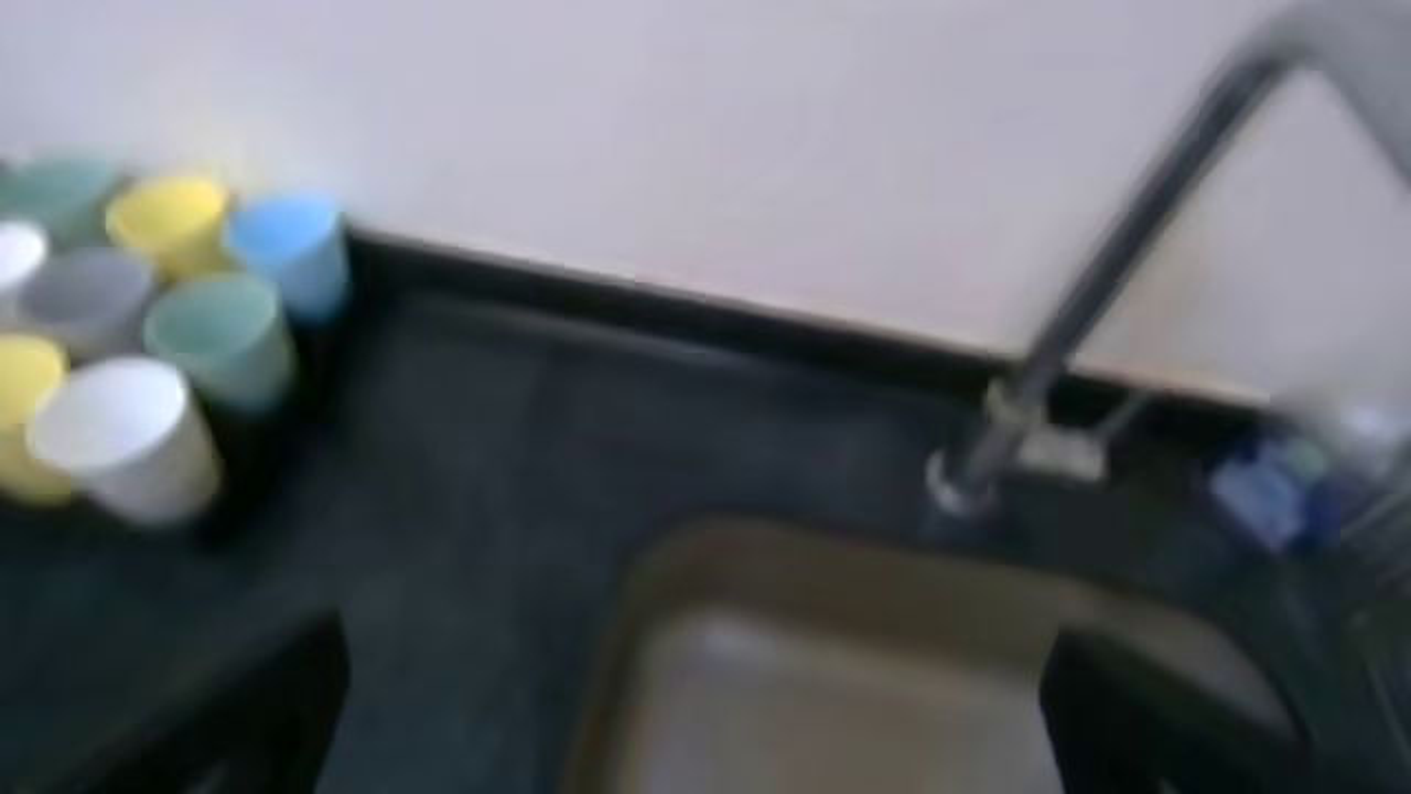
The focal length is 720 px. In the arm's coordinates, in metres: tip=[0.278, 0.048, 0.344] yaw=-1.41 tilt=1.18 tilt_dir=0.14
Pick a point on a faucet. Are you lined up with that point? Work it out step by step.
Faucet: pixel (1354, 40)
Where the gripper would land if lowered straight down: below the picture
Gap right in the picture ≈ 0.239 m
Gap up in the picture ≈ 0.241 m
Picture right, in the arm's axes = (cos(yaw), sin(yaw)) = (cos(-1.41), sin(-1.41)) = (0.160, -0.987)
Picture up, in the arm's axes = (-sin(yaw), cos(yaw)) = (0.987, 0.160)
Move = gap right * picture right + gap up * picture up = 0.239 * (0.160, -0.987) + 0.241 * (0.987, 0.160) = (0.276, -0.197) m
Target = tip + move = (0.278, 0.048) + (0.276, -0.197) = (0.554, -0.149) m
Length of the move = sqrt(0.276^2 + (-0.197)^2) = 0.339 m
Lined up (within 0.02 m)? 0.339 >= 0.02, so no
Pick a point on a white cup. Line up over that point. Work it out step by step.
White cup: pixel (120, 431)
Where the gripper would land if lowered straight down: below the picture
Gap right in the picture ≈ -0.317 m
Gap up in the picture ≈ 0.195 m
Picture right, in the arm's axes = (cos(yaw), sin(yaw)) = (cos(-1.41), sin(-1.41)) = (0.160, -0.987)
Picture up, in the arm's axes = (-sin(yaw), cos(yaw)) = (0.987, 0.160)
Move = gap right * picture right + gap up * picture up = -0.317 * (0.160, -0.987) + 0.195 * (0.987, 0.160) = (0.142, 0.344) m
Target = tip + move = (0.278, 0.048) + (0.142, 0.344) = (0.420, 0.392) m
Length of the move = sqrt(0.142^2 + 0.344^2) = 0.372 m
Lined up to begin with (within 0.02 m)? 0.372 >= 0.02, so no
